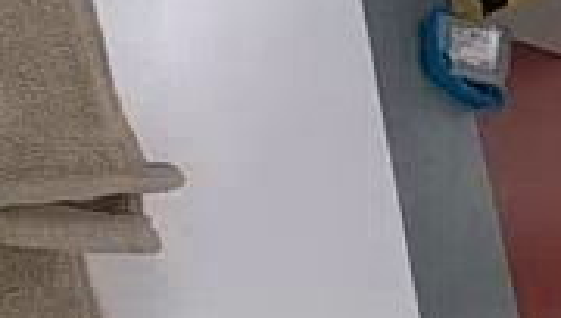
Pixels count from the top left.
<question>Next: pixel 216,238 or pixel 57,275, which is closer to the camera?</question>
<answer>The nearer one is pixel 57,275.</answer>
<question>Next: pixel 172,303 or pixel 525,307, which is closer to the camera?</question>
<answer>The nearer one is pixel 172,303.</answer>
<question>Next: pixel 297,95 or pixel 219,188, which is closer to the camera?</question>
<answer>The nearer one is pixel 219,188.</answer>
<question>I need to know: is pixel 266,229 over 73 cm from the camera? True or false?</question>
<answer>False.</answer>
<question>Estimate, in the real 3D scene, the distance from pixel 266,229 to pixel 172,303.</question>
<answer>I'd say 7.1 cm.</answer>
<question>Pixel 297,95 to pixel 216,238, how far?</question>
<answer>The distance is about 11.0 cm.</answer>
